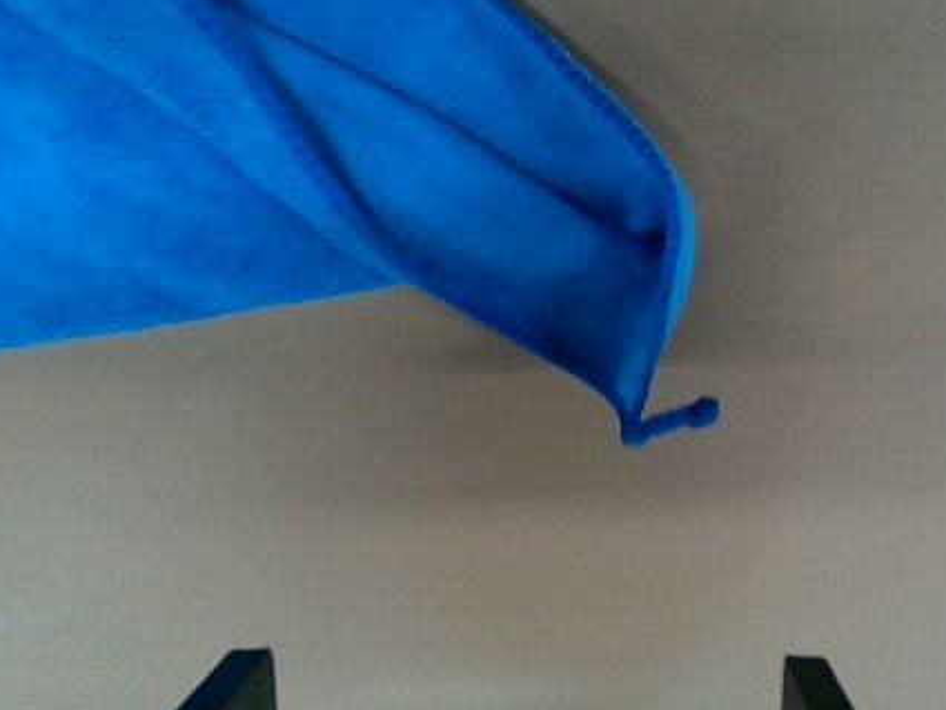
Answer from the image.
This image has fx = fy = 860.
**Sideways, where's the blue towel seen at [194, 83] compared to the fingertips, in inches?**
3.7 in to the left

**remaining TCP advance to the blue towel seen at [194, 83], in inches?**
Approx. 3.0 in

